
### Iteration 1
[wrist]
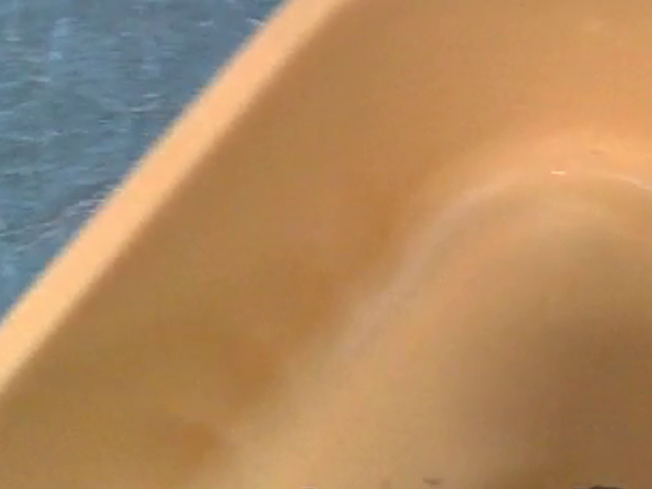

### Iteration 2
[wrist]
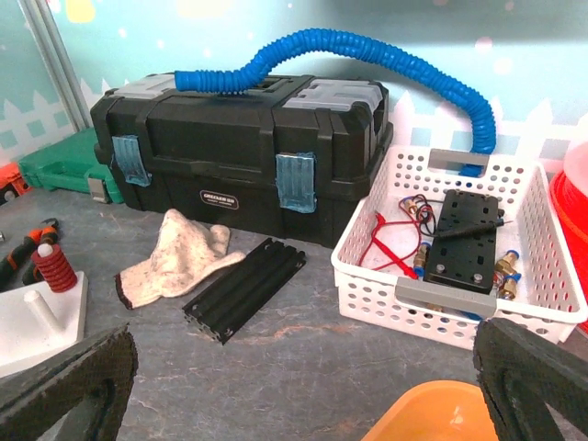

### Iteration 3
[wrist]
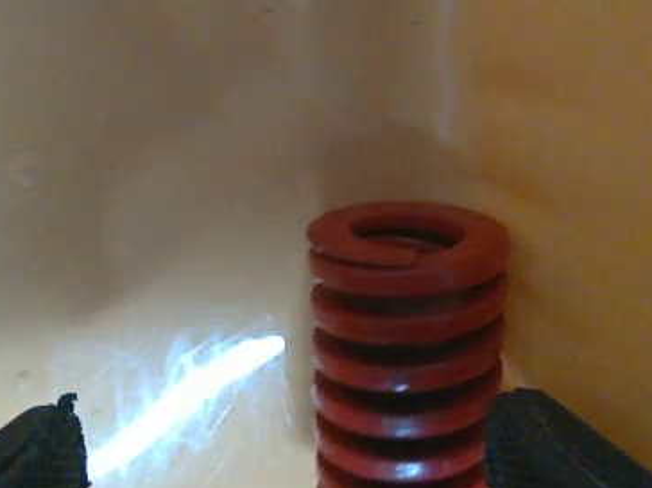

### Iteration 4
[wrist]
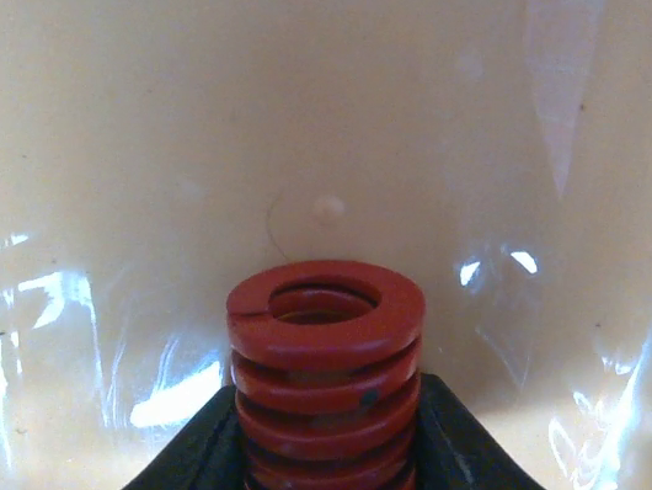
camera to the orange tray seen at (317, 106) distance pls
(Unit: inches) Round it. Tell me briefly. Looks like 3 inches.
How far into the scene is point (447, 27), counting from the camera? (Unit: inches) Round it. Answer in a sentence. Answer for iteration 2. That's 18 inches.
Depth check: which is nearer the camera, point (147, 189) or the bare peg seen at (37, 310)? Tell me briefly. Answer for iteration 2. The bare peg seen at (37, 310), it seems.
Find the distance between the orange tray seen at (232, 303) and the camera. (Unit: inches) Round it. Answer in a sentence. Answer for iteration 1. The camera is 5 inches from the orange tray seen at (232, 303).
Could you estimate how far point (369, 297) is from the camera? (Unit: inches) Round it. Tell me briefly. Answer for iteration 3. Approximately 4 inches.
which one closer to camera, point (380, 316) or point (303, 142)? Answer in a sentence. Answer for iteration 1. I'd say point (303, 142).
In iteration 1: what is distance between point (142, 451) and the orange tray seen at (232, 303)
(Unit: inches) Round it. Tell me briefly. Approximately 1 inch.
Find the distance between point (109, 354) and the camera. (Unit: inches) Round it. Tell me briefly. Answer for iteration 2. Roughly 3 inches.
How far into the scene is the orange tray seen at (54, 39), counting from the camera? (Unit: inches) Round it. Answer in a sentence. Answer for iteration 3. I'd say 4 inches.
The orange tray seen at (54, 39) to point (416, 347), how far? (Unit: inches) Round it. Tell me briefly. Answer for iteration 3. approx 3 inches
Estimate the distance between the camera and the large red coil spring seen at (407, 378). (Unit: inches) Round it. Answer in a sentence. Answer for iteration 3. The large red coil spring seen at (407, 378) sits about 4 inches away.
